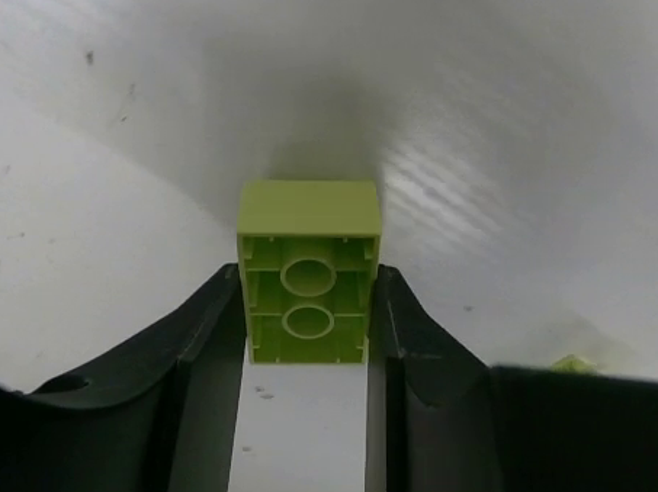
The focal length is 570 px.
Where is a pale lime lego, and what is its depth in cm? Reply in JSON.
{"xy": [307, 232], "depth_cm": 12.7}
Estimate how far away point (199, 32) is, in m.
0.124
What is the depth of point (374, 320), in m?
0.104
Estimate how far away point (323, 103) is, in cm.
13.5
